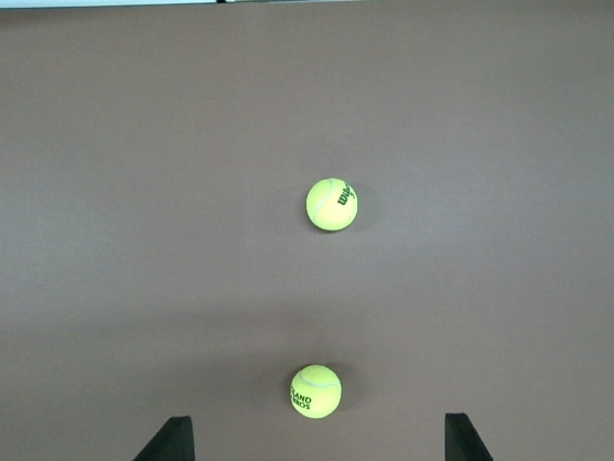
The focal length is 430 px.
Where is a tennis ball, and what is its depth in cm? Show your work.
Pixel: (316, 390)
Opposite edges: (315, 365), (315, 418)
Span in the image = 418 - 365 = 53 px
Actual span ≈ 6.7 cm
Distance = focal length × actual span / span in the image = 430 × 6.7 / 53 = 54.4 cm
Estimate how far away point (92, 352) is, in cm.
59.8
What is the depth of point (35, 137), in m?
0.585
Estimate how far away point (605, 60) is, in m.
0.592
